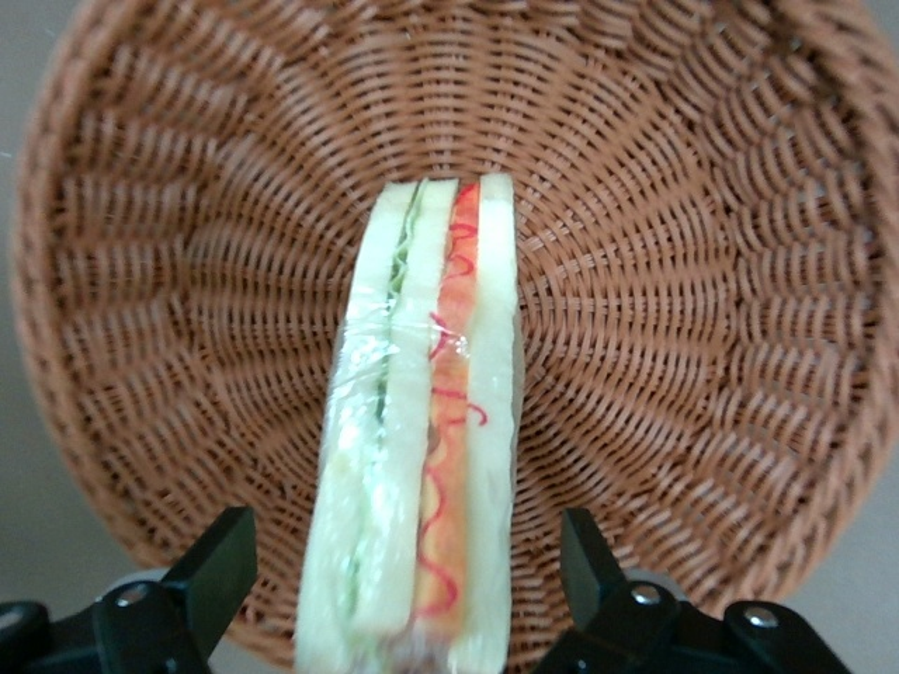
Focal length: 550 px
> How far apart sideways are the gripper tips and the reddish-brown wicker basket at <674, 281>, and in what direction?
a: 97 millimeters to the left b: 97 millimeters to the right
b: 97 millimeters to the right
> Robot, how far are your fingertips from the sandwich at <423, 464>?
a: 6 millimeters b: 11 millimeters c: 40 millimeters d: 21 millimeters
c: 40 millimeters
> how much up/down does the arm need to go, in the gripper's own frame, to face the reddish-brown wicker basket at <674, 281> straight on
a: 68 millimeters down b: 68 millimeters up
b: 68 millimeters up
